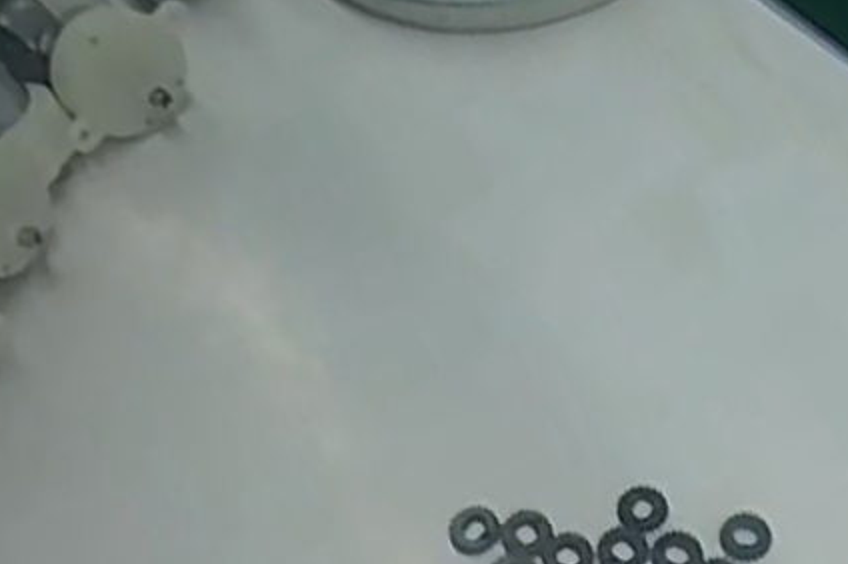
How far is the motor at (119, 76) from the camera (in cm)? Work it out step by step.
Opposite edges: (119, 4), (119, 140)
Physical size ~ 3.5 cm
Size in pixels = 140 - 4 = 136 px
Focal length ~ 1320 px
Depth = focal length * physical size / size in pixels = 1320 * 3.5 / 136 = 34.0 cm
